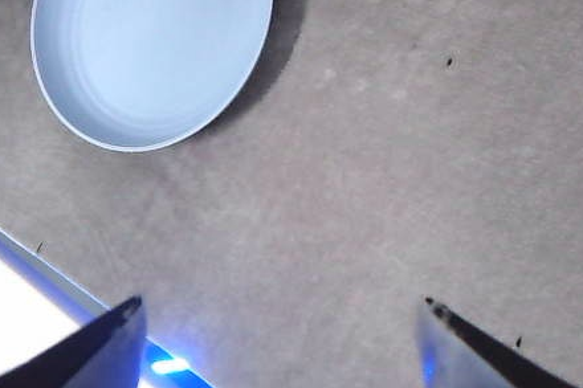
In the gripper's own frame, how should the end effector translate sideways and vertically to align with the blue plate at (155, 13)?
3.9 in left, then 1.5 in up

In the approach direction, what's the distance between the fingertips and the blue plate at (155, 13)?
~13.4 in

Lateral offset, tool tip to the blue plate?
3.9 in left

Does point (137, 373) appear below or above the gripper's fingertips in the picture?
below

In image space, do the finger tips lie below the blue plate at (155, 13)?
yes

